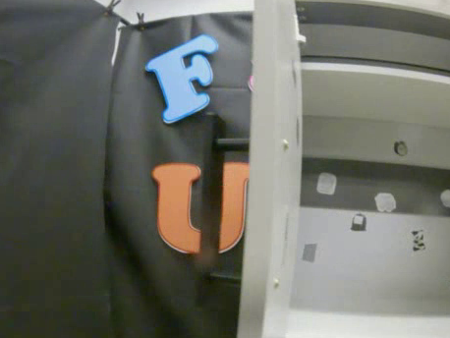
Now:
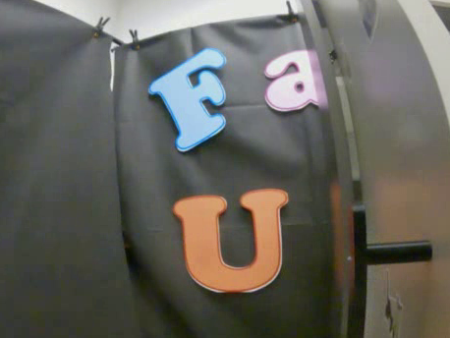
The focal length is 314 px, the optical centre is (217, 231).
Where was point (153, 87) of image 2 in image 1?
[150, 65]
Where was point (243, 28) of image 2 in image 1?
[239, 20]
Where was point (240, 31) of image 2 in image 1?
[236, 23]
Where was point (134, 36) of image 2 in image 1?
[140, 19]
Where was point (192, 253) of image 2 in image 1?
[164, 214]
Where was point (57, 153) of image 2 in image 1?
[55, 114]
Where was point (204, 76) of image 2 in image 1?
[197, 59]
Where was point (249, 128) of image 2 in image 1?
[229, 107]
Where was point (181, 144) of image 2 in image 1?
[167, 117]
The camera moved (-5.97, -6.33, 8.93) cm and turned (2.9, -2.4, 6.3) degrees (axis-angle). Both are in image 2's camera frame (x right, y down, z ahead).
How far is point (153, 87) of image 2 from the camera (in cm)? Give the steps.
Same point in image 1: (150, 65)
Lens distortion: too large to triangulate
Depth by eye ≈ 92.8 cm
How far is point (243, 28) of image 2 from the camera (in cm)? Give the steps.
Same point in image 1: (239, 20)
Lens distortion: too large to triangulate
Depth by eye ≈ 83.9 cm
